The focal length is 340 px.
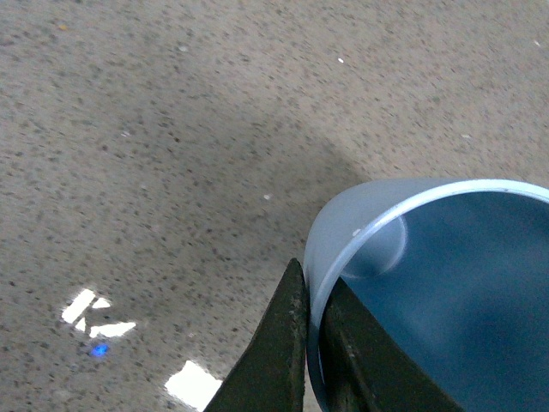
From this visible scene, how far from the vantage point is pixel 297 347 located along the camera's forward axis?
0.07 m

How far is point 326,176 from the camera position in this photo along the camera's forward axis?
204mm

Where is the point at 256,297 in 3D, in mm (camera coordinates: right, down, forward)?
(-10, 46, 184)

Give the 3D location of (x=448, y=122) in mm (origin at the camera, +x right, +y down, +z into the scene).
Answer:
(122, -62, 238)

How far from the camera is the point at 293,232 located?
0.637 feet

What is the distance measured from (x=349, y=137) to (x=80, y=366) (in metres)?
0.19

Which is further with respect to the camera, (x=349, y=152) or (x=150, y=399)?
(x=349, y=152)

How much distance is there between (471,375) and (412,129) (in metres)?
0.16

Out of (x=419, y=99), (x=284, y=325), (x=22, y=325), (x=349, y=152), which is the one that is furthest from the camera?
(x=419, y=99)

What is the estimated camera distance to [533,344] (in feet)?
0.35

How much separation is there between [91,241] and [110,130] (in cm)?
5.5

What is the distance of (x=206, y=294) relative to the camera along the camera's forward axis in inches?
6.95

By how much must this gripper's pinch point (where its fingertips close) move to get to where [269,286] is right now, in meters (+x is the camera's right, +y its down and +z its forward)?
(-0.013, 0.022, 0.085)

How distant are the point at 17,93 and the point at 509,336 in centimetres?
22.7

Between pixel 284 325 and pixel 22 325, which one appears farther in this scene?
pixel 22 325

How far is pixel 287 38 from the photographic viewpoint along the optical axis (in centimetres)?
20.7

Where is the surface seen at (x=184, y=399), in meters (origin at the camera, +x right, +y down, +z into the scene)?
(-0.045, 0.093, 0.168)

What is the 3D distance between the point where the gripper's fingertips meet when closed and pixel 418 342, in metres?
0.07

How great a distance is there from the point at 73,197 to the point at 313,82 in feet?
0.48

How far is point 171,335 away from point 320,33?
7.71 inches

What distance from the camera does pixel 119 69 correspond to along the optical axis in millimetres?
175

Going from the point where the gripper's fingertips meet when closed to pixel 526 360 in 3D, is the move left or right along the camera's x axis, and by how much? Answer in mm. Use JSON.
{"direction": "right", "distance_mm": 69}

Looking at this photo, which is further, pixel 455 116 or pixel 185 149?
pixel 455 116

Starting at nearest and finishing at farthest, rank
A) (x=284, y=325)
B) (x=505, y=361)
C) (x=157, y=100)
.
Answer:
(x=284, y=325) < (x=505, y=361) < (x=157, y=100)

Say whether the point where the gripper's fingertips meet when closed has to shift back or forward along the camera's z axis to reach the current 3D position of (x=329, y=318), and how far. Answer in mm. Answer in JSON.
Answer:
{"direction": "back", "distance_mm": 27}

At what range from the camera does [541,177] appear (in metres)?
0.26

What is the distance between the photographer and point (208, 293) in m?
0.18
